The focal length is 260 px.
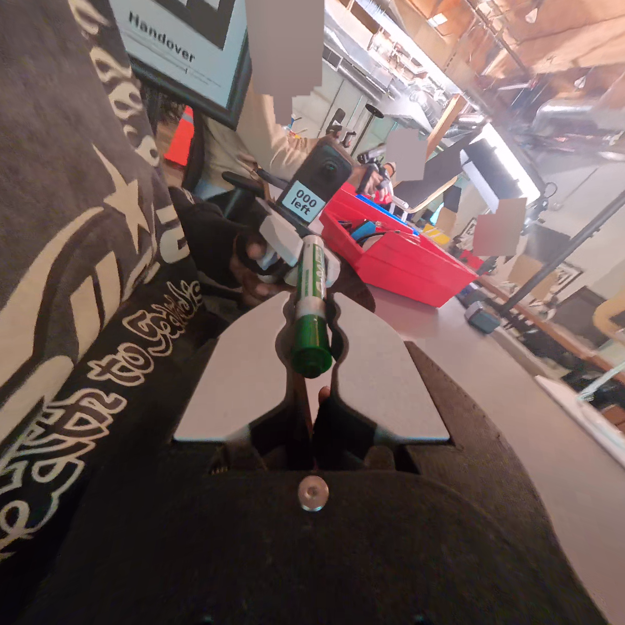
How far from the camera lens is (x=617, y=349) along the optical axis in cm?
262.1

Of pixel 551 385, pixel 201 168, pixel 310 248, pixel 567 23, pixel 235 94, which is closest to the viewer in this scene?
pixel 310 248

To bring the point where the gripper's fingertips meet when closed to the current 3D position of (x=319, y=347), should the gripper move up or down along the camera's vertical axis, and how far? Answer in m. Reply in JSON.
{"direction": "down", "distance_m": 0.023}

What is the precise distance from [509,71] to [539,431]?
5808 mm

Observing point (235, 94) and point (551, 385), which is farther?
point (551, 385)

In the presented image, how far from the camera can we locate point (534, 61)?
3.532 metres

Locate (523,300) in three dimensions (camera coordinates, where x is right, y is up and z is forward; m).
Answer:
(1.616, 0.089, 2.011)

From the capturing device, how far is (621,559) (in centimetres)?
23.8

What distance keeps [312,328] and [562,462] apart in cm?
41.4

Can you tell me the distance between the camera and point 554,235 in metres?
1.724

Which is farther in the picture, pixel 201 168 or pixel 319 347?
pixel 201 168

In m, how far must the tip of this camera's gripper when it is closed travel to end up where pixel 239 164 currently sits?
1.008

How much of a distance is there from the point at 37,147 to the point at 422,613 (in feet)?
0.620

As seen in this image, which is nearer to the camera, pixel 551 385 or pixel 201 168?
pixel 551 385

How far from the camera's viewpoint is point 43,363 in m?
0.102

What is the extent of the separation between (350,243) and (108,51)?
34.9 centimetres

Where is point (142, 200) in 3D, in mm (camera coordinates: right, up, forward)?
(-117, 77, 180)

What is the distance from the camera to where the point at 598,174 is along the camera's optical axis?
412.7 centimetres

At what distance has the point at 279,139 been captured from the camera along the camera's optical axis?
830 millimetres

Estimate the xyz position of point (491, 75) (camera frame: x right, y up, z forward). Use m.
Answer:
(2.836, 3.761, 4.165)

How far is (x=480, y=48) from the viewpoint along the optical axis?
4.031 metres

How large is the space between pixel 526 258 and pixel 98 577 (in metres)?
2.538

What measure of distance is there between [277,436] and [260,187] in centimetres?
96.1

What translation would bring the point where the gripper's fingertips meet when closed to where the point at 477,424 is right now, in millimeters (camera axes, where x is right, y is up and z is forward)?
(42, -37, -78)

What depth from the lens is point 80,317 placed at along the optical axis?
12.1 centimetres

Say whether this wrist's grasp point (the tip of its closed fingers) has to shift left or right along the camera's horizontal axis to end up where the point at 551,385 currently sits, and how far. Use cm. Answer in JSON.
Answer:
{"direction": "right", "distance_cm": 51.2}

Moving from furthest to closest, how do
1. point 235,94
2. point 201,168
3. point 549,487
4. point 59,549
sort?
point 201,168 > point 235,94 > point 549,487 > point 59,549
